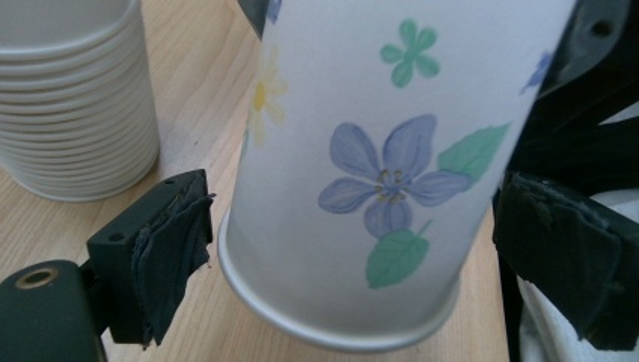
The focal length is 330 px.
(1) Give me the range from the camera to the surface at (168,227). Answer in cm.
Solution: Approximately 7.0 centimetres
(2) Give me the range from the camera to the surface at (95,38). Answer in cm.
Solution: Approximately 10.3 centimetres
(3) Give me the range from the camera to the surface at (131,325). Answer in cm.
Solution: Approximately 6.4 centimetres
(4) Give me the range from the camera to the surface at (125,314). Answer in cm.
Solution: Approximately 6.3 centimetres
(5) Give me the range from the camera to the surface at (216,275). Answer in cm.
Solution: Approximately 16.9 centimetres
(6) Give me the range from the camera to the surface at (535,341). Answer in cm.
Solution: Approximately 20.8 centimetres
